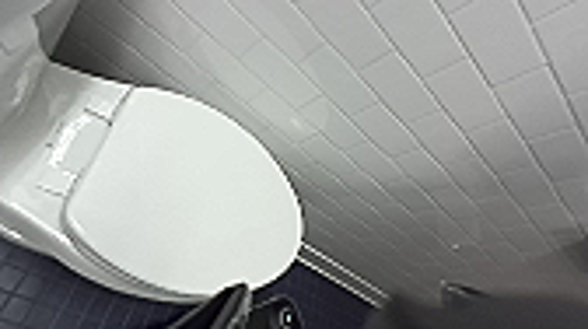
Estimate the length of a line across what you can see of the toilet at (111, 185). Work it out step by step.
Actual size ≈ 32.1 cm
Edges: (62, 261), (172, 94)
Size in pixels = √((172 − 62)² + (261 − 94)²) = 200 px
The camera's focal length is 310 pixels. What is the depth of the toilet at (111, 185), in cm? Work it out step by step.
Distance from the camera = focal length × actual size / size in pixels = 310 × 32.1 / 200 = 49.8 cm
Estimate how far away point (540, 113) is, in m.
0.519
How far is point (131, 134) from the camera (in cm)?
51.0
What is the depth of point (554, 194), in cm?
66.1
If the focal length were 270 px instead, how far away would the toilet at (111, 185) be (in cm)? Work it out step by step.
Distance from the camera = focal length × actual size / size in pixels = 270 × 32.1 / 200 = 43.3 cm
